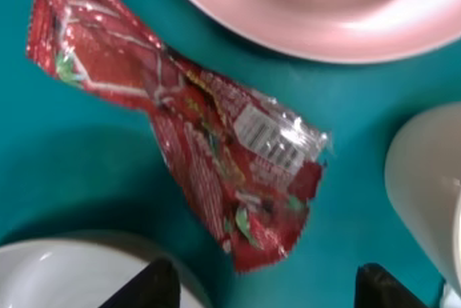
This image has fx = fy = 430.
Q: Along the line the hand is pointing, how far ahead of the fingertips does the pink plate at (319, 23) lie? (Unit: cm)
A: 10.3 cm
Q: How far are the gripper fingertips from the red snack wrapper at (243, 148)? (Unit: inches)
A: 3.1 in
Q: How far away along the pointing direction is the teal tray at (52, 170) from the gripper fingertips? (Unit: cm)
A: 8.7 cm
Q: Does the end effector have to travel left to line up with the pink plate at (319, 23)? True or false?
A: False
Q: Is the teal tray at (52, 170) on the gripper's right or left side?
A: Left
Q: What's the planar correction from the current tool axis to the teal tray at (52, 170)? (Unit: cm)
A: 9.2 cm left / 2.4 cm down
